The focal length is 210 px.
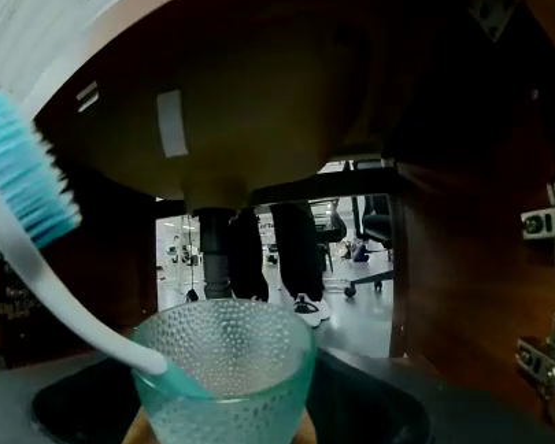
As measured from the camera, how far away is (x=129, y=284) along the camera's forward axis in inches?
15.35

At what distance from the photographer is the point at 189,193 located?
236 mm

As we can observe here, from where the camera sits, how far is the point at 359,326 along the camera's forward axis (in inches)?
27.86

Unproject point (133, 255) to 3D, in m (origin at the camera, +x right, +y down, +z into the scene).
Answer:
(-0.345, 0.077, 0.416)

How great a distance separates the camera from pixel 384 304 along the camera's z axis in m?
0.97

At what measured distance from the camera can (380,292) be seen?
4.135 ft

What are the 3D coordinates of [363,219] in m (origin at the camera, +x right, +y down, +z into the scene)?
(0.444, -0.015, 1.071)

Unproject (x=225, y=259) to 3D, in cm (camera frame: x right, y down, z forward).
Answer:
(-6.3, 4.6, 24.2)

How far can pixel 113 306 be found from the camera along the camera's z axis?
0.33 m

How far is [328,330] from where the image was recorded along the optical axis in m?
0.69

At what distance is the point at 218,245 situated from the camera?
0.24 m

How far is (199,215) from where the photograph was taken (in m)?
0.24
